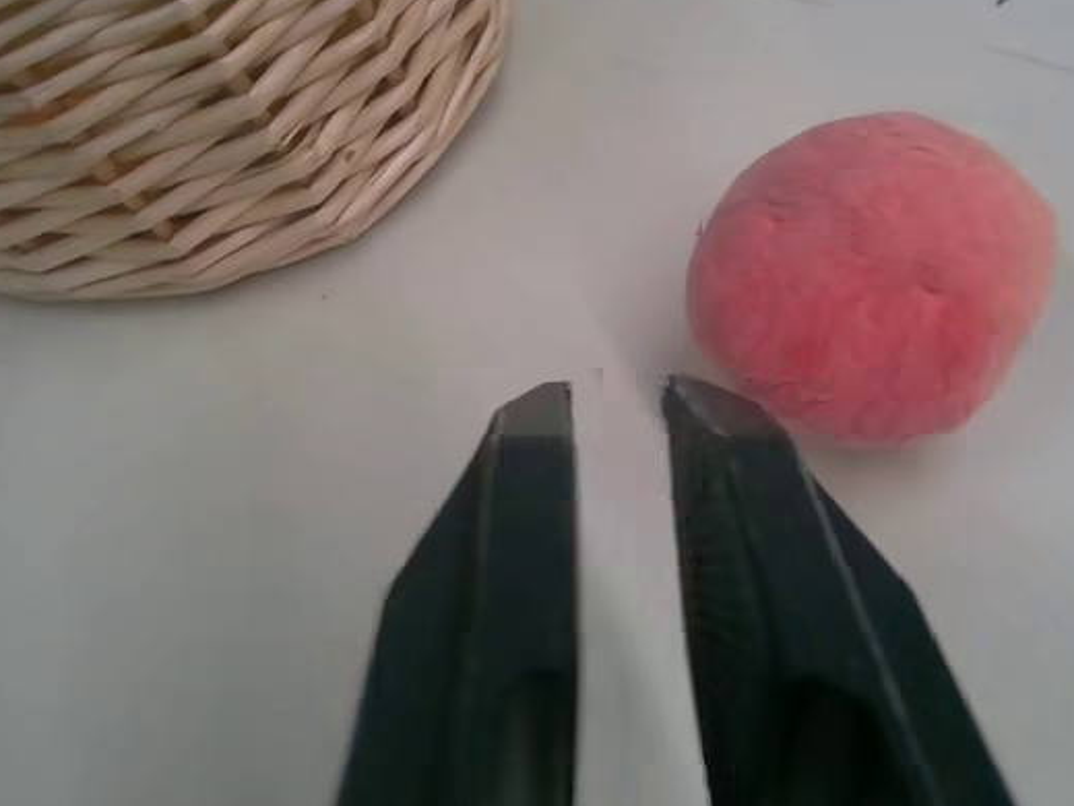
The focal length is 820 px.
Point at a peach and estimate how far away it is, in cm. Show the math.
Position in the image: (870, 273)
Opposite edges: (734, 183), (1009, 366)
Apparent size = sqrt((1009 - 734)^2 + (366 - 183)^2) = 330 px
Actual size: about 5.8 cm
Distance from the camera = focal length * actual size / apparent size = 820 * 5.8 / 330 = 14.4 cm
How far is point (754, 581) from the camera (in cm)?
6.3
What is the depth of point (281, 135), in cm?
17.7
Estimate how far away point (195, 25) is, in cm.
15.3
